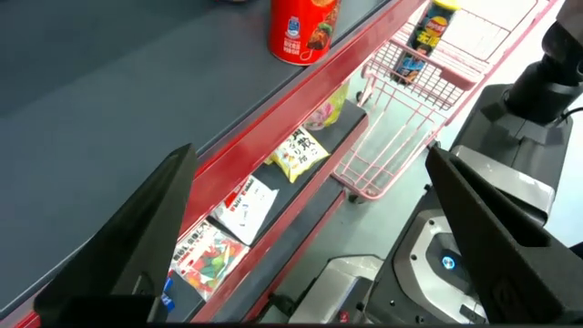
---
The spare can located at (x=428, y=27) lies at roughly 682 mm from the camera.
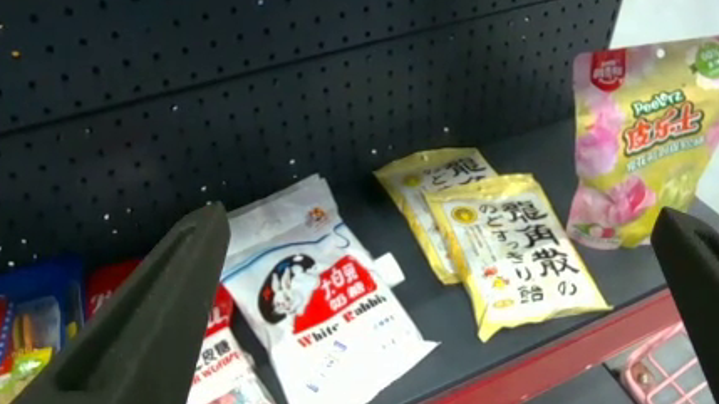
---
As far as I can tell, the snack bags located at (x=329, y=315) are 475 mm from the camera.
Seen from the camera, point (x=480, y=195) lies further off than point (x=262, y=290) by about 109 mm.
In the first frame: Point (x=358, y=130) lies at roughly 856 mm from the camera.
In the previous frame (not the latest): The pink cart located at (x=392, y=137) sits 1459 mm from the camera.
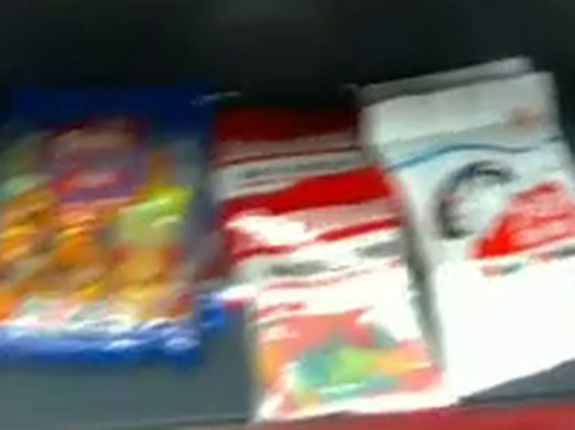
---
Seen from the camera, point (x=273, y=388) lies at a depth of 616 mm.
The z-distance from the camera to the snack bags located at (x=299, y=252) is 642 mm.
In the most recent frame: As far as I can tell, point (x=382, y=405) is 617 mm from the camera.
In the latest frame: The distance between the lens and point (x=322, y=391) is 615 mm.
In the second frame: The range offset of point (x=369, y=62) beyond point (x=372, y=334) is 109 mm.
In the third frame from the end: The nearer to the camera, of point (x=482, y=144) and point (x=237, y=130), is point (x=237, y=130).
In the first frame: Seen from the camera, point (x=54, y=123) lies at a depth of 234 mm.
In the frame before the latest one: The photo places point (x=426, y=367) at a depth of 470 mm.
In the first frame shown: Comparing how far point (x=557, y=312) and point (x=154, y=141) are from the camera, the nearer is point (x=557, y=312).
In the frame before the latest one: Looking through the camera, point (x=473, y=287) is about 510 mm away.
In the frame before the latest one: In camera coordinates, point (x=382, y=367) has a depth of 460 mm.
